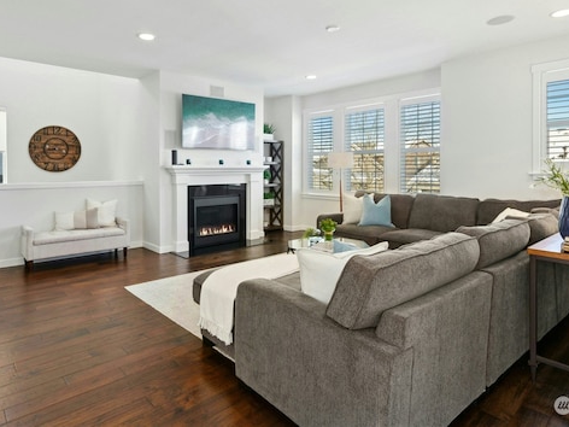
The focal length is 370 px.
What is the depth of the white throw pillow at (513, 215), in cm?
374.8
